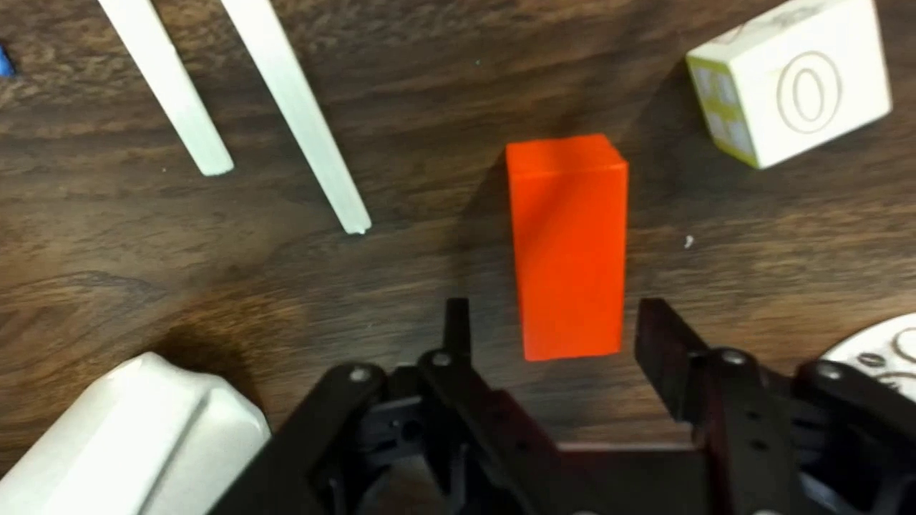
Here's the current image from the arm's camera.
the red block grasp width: 3 cm
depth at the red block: 14 cm
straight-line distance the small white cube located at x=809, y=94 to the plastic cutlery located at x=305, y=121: 13 cm
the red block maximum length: 6 cm
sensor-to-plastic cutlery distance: 15 cm
